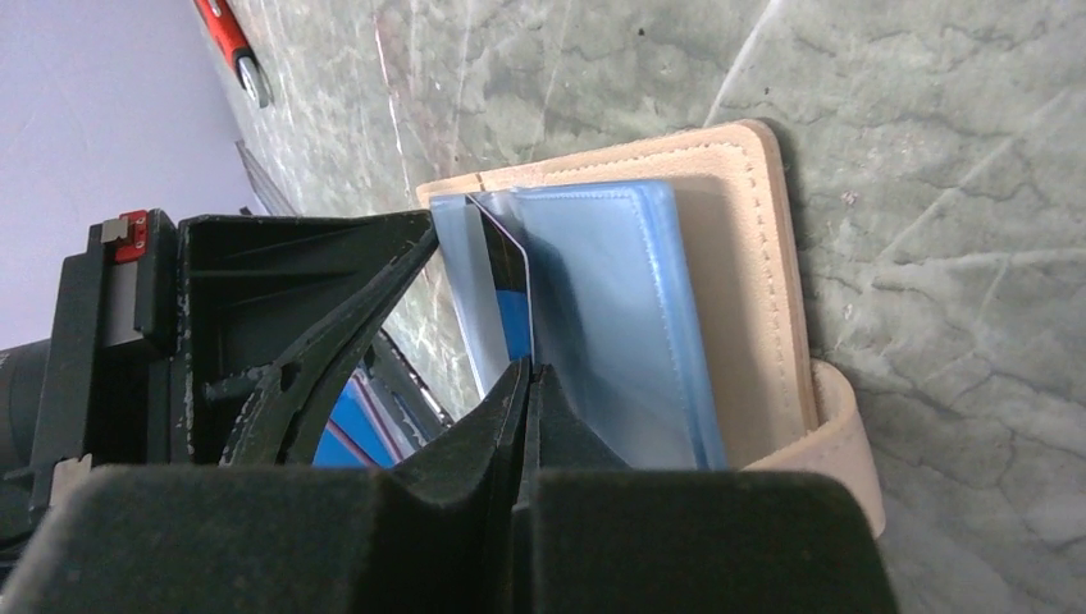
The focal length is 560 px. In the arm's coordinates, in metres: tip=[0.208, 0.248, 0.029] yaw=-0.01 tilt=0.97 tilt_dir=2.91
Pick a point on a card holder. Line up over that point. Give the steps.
Card holder: at (789, 422)
Spot straight below the gripper: (563, 358)
Offset right in the image ≈ 0.061 m
Offset up in the image ≈ 0.030 m, after correcting for the viewing angle (in raw pixels, the point is below the landing spot)
Image right, in the arm's axes = (cos(yaw), sin(yaw)) = (cos(-0.01), sin(-0.01)) = (1.000, -0.010)
Image up, in the arm's axes = (-sin(yaw), cos(yaw)) = (0.010, 1.000)
Move = offset right * image right + offset up * image up = 0.061 * (1.000, -0.010) + 0.030 * (0.010, 1.000) = (0.061, 0.029) m
New position = tip + move = (0.208, 0.248) + (0.061, 0.029) = (0.269, 0.277) m
Distance to move = sqrt(0.061^2 + 0.029^2) = 0.068 m
Lined up to begin with (within 0.02 m)? 0.068 >= 0.02, so no
